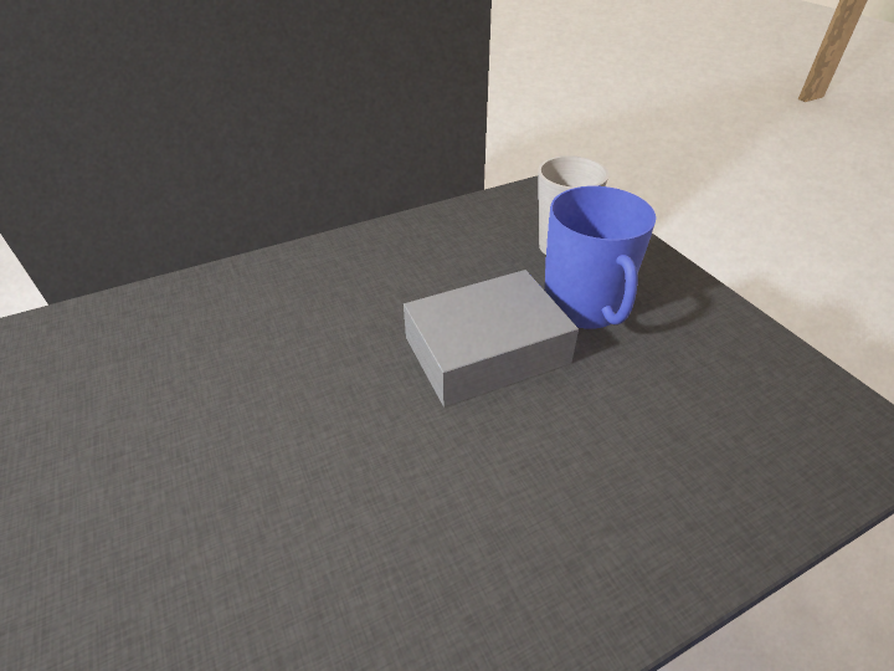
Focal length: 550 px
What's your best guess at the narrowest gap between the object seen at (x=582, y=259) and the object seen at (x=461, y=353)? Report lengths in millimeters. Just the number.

15

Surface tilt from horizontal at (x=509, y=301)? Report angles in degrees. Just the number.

0

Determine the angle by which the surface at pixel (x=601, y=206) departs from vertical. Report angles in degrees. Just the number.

2

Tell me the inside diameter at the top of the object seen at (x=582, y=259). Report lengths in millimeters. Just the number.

90

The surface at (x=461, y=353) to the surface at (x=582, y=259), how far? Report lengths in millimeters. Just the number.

139

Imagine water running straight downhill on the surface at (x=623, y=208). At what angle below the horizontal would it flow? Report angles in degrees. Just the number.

88

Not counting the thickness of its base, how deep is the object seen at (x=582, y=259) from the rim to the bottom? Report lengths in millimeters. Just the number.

105

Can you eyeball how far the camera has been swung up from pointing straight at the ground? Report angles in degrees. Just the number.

46

